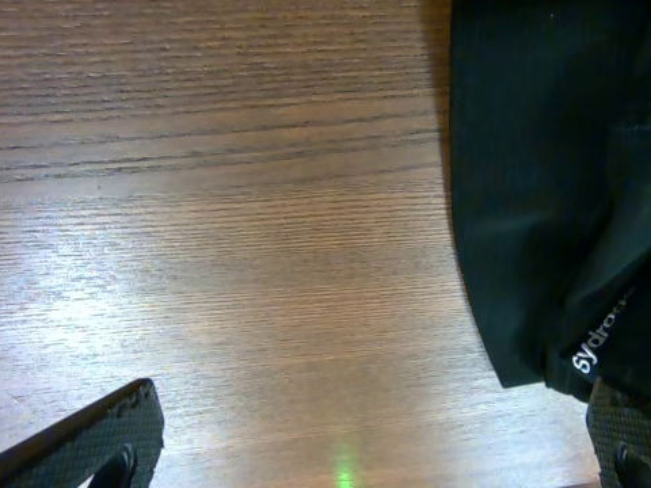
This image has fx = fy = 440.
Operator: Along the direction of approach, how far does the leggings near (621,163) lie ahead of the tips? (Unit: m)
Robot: Depth-wise, along the approach, the leggings near (621,163) lies in front of the fingers by 0.064 m.
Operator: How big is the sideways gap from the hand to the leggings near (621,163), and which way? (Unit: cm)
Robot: Lining my fingers up with the leggings near (621,163) takes a sideways move of 7.8 cm to the right.
